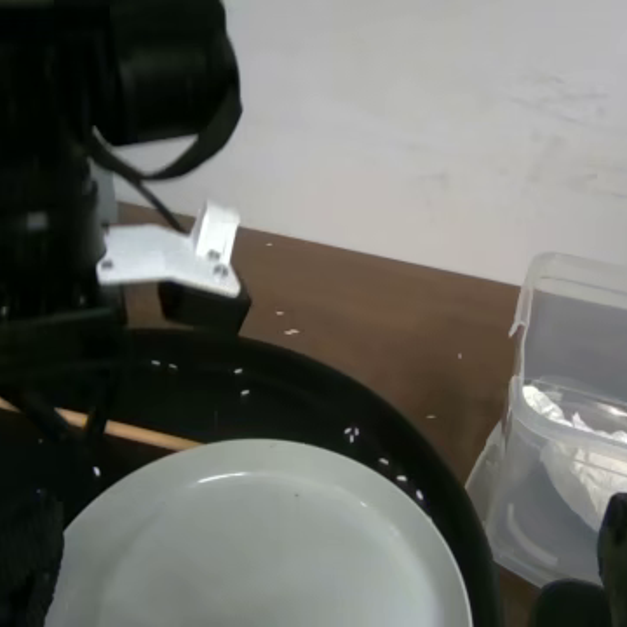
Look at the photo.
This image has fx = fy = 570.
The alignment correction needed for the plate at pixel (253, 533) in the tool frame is 39 mm left and 151 mm down.
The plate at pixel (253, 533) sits 210 mm from the gripper's fingertips.
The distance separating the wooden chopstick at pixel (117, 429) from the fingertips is 288 mm.
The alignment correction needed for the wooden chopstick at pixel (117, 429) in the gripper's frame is 131 mm left and 140 mm down.
